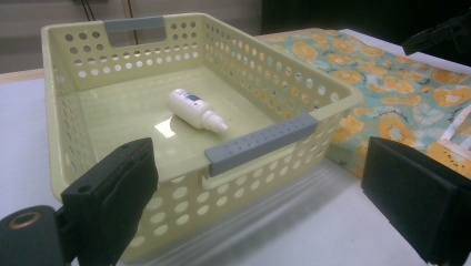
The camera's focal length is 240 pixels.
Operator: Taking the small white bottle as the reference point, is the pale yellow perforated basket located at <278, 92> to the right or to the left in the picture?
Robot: right
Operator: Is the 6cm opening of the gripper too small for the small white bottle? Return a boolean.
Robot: false
